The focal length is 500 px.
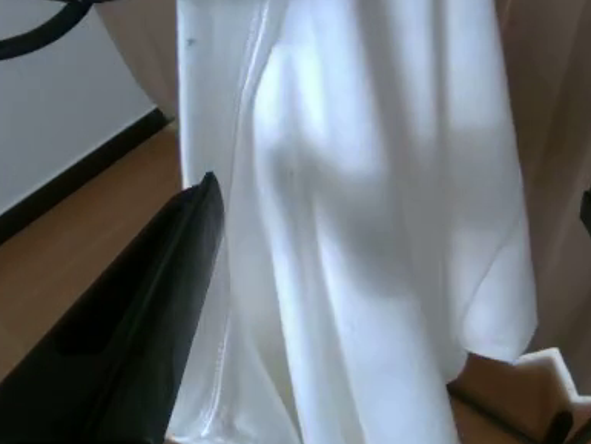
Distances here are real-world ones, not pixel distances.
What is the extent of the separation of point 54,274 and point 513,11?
63.87 inches

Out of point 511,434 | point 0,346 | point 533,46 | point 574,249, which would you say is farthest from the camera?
point 0,346

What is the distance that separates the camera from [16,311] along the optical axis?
1.70 m

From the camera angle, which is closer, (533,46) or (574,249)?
(533,46)

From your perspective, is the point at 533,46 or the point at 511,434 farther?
the point at 511,434

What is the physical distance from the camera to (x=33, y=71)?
1731 mm

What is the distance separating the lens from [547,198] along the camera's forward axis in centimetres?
86.0

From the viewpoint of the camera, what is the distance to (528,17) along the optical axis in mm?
653

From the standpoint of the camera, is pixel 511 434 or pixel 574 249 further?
pixel 511 434

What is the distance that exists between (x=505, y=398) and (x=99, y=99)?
5.538 feet

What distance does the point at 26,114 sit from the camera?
1.79 m

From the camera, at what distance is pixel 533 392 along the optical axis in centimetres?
123.8

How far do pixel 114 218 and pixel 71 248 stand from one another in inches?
6.61

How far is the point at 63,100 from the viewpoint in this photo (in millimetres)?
1847

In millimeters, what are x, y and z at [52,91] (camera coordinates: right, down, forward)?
(-807, -440, 1810)

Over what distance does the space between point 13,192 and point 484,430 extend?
1721mm

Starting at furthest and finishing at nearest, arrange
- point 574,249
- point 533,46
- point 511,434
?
point 511,434
point 574,249
point 533,46

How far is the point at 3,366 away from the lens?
1.57 meters

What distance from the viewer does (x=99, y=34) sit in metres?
1.82

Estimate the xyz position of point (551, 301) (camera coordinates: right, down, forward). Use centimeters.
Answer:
(56.7, 17.8, 104.1)

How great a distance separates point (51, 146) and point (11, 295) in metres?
0.53

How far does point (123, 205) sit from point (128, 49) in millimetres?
550

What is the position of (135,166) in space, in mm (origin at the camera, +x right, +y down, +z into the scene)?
(-616, -217, 2070)
